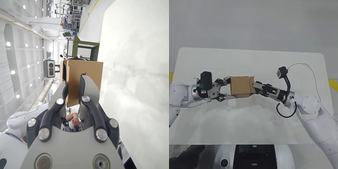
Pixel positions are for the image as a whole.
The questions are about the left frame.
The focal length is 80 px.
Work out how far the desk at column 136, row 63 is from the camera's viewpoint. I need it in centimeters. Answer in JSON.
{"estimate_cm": 25.6}
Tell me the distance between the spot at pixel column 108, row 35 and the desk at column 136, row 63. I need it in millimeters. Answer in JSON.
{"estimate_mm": 258}
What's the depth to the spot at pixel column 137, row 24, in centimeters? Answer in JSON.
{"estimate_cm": 24.3}
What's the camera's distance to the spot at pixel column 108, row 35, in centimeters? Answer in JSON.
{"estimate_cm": 40.9}
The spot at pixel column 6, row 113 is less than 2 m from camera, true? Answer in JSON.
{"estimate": false}
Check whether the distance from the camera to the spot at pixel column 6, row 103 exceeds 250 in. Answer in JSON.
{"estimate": false}
